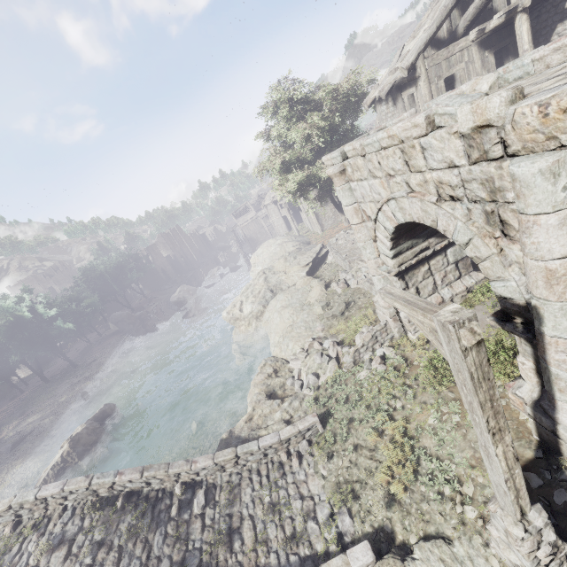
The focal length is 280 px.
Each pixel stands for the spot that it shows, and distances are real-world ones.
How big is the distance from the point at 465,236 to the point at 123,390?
2956 centimetres

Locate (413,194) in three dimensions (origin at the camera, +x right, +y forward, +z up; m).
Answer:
(2.60, 5.68, 1.78)

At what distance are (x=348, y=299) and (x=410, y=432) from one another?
7.79 m

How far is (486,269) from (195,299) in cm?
4226

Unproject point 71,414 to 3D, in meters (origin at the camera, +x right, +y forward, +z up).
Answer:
(-18.48, 24.69, -11.38)

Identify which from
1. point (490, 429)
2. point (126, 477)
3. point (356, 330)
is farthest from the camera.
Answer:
point (356, 330)

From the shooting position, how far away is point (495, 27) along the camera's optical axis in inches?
449

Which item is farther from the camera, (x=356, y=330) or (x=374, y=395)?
(x=356, y=330)

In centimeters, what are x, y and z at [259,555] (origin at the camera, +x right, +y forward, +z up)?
(-59, 691, -664)

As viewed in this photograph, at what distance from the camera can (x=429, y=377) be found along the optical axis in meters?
7.96

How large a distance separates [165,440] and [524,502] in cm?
1667

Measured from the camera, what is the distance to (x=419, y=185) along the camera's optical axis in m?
5.55

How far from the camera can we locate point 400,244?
26.6 feet

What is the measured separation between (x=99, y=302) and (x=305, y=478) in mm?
50187

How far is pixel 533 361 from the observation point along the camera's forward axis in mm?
5184

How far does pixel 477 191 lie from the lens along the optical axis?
172 inches

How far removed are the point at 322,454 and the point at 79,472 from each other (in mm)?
16327

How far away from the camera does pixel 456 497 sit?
5758mm

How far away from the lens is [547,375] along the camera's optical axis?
180 inches

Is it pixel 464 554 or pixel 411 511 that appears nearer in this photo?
pixel 464 554

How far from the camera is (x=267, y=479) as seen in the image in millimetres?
8648

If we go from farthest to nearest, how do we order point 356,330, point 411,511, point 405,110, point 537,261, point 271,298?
point 271,298, point 405,110, point 356,330, point 411,511, point 537,261

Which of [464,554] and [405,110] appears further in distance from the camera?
[405,110]
